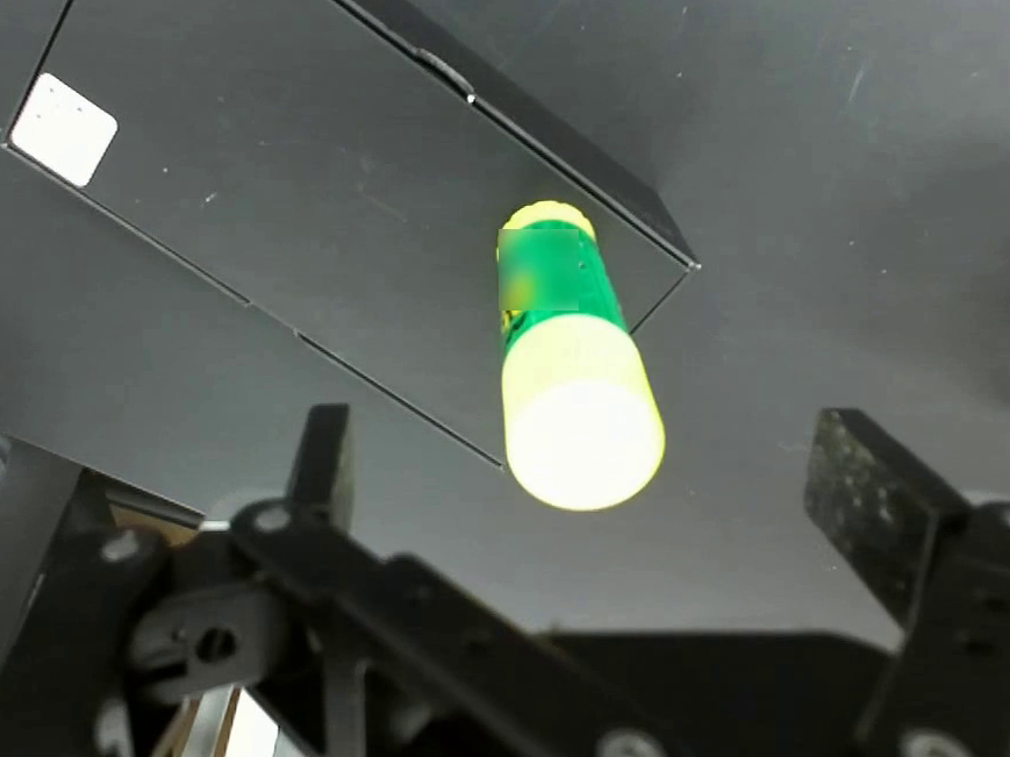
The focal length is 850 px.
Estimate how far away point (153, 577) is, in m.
0.103
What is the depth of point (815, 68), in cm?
30.8
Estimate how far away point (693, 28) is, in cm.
30.5
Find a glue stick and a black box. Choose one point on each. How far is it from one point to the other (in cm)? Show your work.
Glue stick: pixel (585, 429), depth ~ 15.7 cm
Black box: pixel (279, 125), depth ~ 25.3 cm
Difference across the image ~ 10.9 cm
Depth difference = 25.3 - 15.7 = 9.6 cm
Total distance = sqrt(difference across the image**2 + depth difference**2) = sqrt(10.9**2 + 9.6**2) = 14.5 cm
